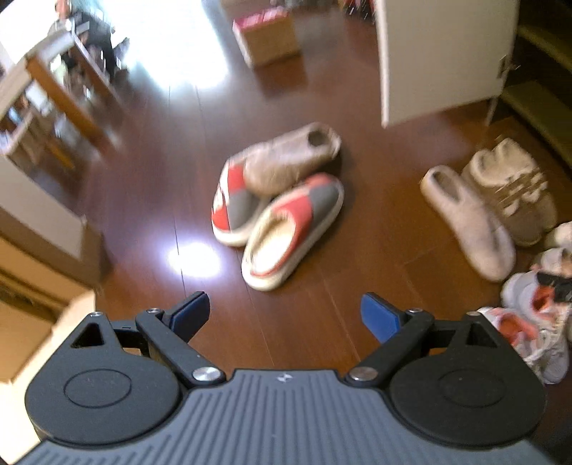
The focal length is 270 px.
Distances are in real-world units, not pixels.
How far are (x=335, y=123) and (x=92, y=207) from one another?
91.3 centimetres

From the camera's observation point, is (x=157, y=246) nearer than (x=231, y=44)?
Yes

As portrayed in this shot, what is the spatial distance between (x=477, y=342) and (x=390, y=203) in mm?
503

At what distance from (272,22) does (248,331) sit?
108.3 cm

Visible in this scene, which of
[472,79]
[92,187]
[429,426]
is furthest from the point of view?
[92,187]

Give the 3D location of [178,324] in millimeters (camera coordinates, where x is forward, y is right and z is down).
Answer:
(104, -46, 38)

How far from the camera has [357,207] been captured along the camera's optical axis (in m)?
0.555

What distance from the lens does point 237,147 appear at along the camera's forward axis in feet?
2.423

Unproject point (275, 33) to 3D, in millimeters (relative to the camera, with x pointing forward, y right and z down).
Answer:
(860, -48, -816)

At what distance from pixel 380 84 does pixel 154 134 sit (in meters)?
0.858

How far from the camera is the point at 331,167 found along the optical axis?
619 mm

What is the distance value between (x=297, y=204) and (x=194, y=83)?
3.203ft

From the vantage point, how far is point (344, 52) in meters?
0.885

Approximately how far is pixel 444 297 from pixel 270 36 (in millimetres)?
1082

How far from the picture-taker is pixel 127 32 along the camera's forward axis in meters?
2.574

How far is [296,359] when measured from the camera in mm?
446

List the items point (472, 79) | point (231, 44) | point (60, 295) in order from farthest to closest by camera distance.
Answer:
point (231, 44) → point (60, 295) → point (472, 79)

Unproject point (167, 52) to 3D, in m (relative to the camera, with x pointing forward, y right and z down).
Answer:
(1.503, -0.888, -1.351)

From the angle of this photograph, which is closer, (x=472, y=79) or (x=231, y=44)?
(x=472, y=79)

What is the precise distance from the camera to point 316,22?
1.114 meters

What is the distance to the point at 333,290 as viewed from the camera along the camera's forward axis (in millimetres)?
490

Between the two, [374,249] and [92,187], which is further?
[92,187]

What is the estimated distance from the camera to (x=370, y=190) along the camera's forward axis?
0.567 metres
